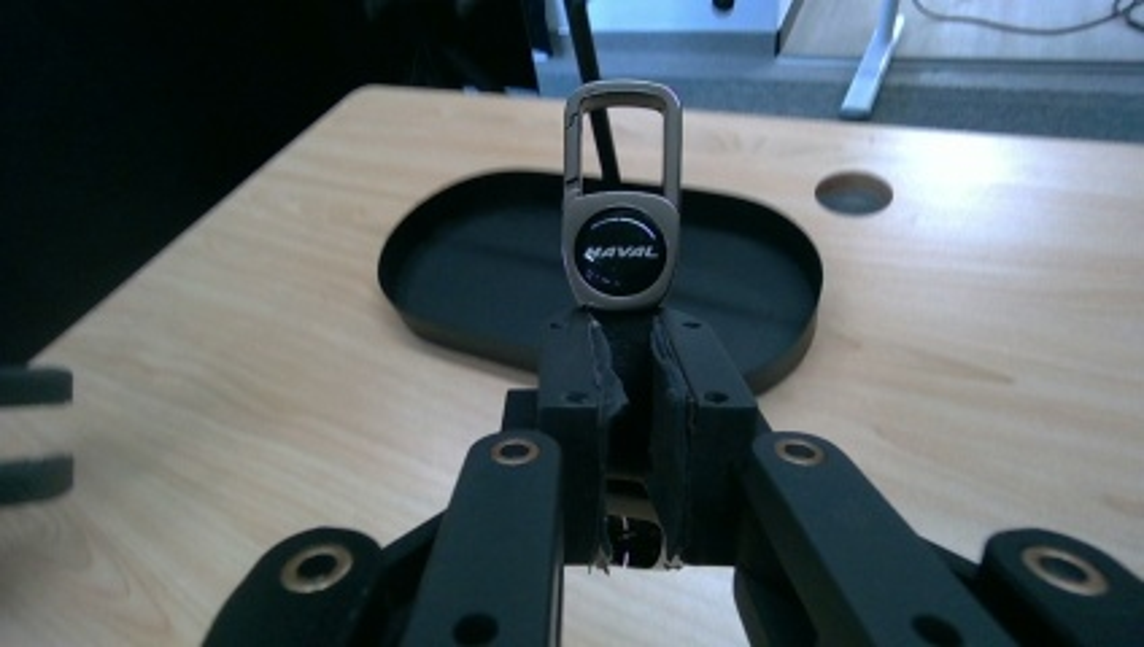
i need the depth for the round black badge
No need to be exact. 0.11 m
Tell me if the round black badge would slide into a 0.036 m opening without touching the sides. yep
